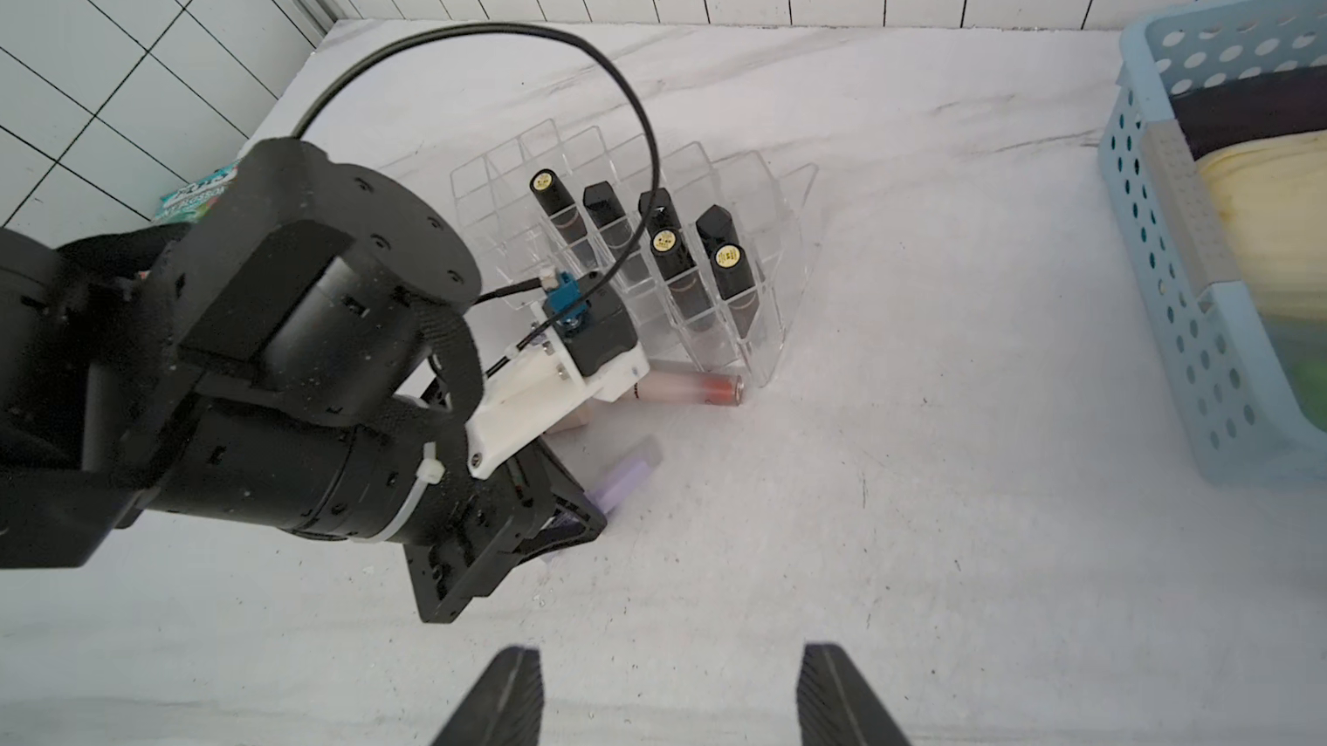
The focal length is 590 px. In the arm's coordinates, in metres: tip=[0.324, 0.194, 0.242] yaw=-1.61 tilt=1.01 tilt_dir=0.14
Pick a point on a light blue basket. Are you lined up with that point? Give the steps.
Light blue basket: at (1259, 423)
Going straight down, the gripper lands at: (797, 697)
Offset right in the picture ≈ 0.185 m
Offset up in the picture ≈ 0.083 m
Picture right, in the arm's axes = (cos(yaw), sin(yaw)) = (cos(-1.61), sin(-1.61)) = (-0.039, -0.999)
Picture up, in the arm's axes = (-sin(yaw), cos(yaw)) = (0.999, -0.039)
Move = offset right * picture right + offset up * picture up = 0.185 * (-0.039, -0.999) + 0.083 * (0.999, -0.039) = (0.076, -0.188) m
Goal = tip + move = (0.324, 0.194) + (0.076, -0.188) = (0.400, 0.006) m
Length of the move = sqrt(0.076^2 + (-0.188)^2) = 0.203 m
Lined up (within 0.02 m)? 0.203 >= 0.02, so no
